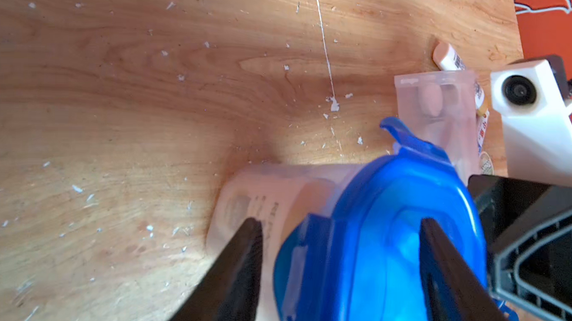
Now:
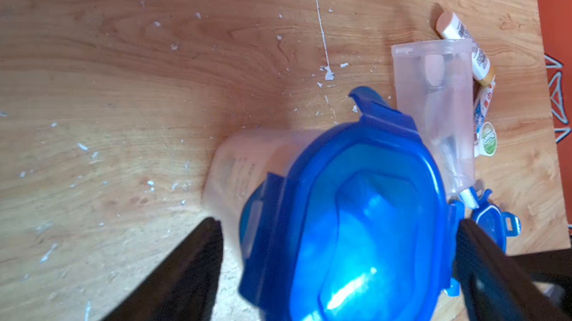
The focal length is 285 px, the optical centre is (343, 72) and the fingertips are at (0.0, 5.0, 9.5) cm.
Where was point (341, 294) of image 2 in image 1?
out of view
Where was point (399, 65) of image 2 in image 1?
[402, 95]
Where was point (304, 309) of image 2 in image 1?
out of view
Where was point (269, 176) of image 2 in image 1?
[309, 216]
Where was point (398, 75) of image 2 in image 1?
[401, 106]
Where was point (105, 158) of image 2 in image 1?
[101, 201]
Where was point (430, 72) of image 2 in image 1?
[431, 102]
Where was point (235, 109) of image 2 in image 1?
[242, 143]
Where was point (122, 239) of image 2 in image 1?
[115, 296]
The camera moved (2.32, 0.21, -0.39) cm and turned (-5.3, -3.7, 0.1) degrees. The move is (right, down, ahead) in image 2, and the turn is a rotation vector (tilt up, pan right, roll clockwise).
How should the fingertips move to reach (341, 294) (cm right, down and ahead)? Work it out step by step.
In image 1: out of view, so can't triangulate
Depth ≈ 9.8 cm
Right of the camera ≈ -0.1 cm
Down from the camera ≈ 7.2 cm
From the fingertips = (right, down, depth) - fingertips = (-0.1, 7.2, 9.8) - (0.0, 5.0, 9.5) = (-0.1, 2.2, 0.3) cm
Between the fingers? no
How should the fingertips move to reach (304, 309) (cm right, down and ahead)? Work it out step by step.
In image 1: out of view, so can't triangulate
Depth ≈ 8.9 cm
Right of the camera ≈ -1.2 cm
Down from the camera ≈ 7.0 cm
From the fingertips = (right, down, depth) - fingertips = (-1.2, 7.0, 8.9) - (0.0, 5.0, 9.5) = (-1.2, 2.0, -0.6) cm
Between the fingers? maybe
